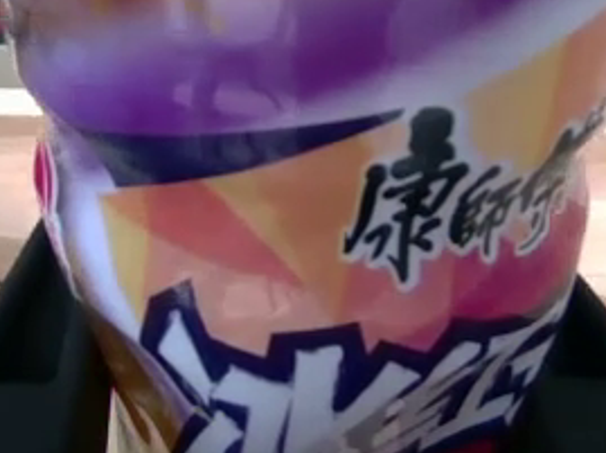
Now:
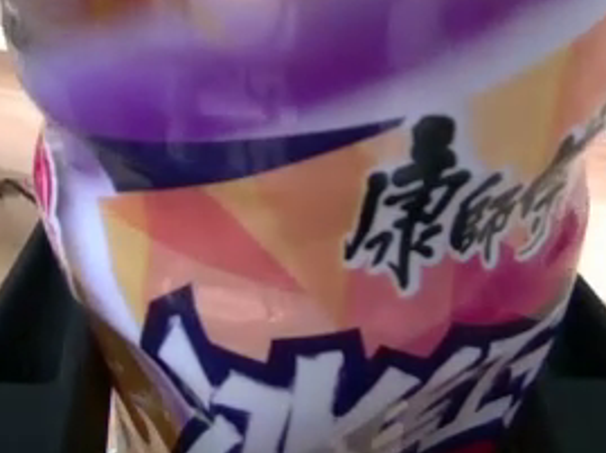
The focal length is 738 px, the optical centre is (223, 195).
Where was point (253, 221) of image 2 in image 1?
moved
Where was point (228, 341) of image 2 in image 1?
moved
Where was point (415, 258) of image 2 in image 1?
on the gripper
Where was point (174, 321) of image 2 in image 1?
on the gripper
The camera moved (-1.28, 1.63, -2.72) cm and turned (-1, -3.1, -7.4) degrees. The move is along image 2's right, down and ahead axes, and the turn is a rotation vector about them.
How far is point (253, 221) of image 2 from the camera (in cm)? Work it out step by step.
Match in image 1: it moved, so can't triangulate
Depth ≈ 6.5 cm
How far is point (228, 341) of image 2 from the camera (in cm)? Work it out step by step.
Match in image 1: it moved, so can't triangulate
Depth ≈ 7.1 cm
